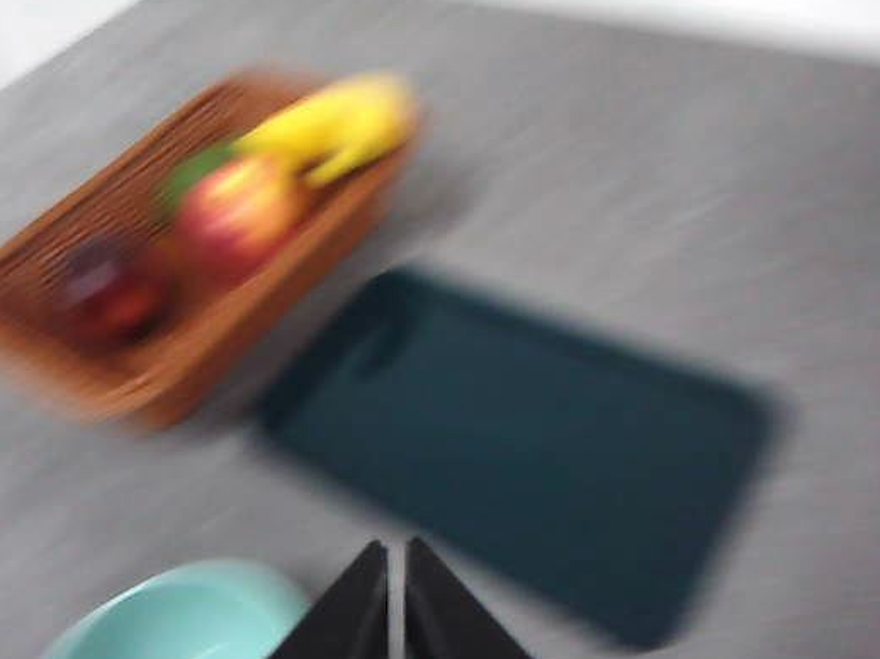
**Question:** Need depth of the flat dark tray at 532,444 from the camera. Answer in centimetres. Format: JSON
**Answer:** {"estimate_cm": 41.7}

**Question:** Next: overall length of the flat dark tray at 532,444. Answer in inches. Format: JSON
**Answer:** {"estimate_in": 10.3}

